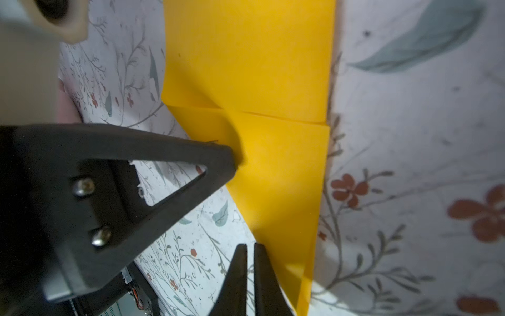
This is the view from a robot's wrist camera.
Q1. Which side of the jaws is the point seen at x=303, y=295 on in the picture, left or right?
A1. Right

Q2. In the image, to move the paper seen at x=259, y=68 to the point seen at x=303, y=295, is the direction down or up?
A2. Down

